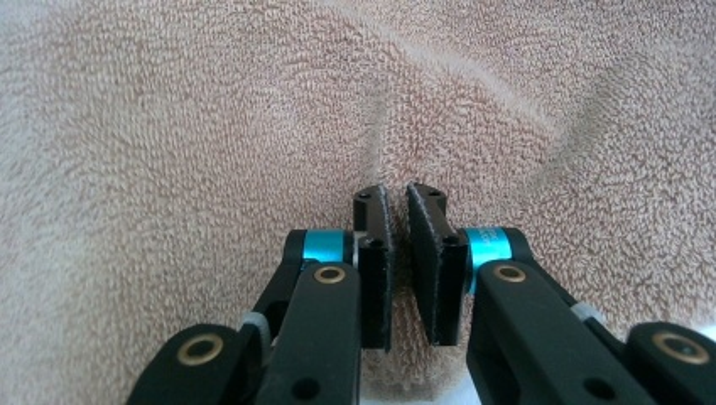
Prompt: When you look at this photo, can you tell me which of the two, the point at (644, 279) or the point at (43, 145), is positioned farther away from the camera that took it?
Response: The point at (43, 145).

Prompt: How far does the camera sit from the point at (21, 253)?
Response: 14.6 centimetres.

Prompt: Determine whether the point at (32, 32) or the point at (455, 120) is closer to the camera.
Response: The point at (455, 120).

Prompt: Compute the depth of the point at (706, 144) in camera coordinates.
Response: 14.1 centimetres.

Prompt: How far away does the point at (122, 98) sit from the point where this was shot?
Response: 16.2 centimetres.

